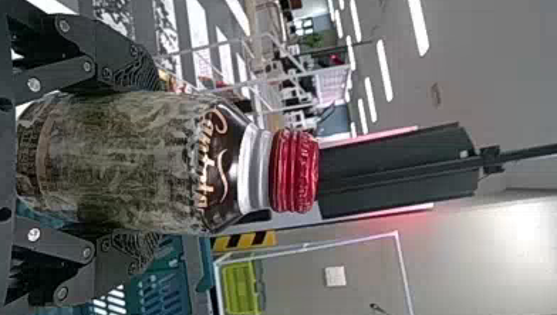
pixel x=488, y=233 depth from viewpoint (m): 1.94
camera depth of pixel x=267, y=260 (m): 2.19
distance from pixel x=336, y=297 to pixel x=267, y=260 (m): 0.52
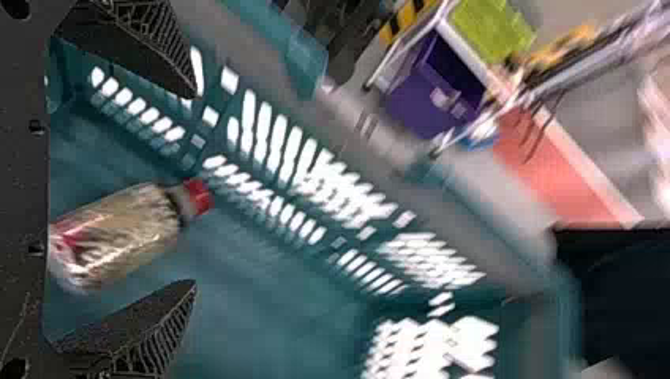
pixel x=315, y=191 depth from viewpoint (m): 0.30
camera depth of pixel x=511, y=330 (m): 0.28
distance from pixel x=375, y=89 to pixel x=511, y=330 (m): 1.72
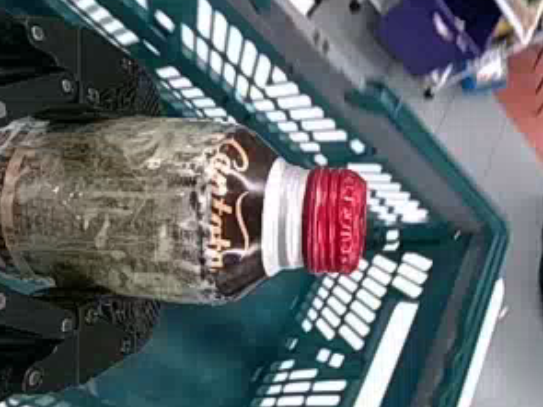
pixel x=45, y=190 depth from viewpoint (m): 0.15
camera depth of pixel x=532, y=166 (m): 2.46
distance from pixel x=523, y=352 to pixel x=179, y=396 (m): 2.38
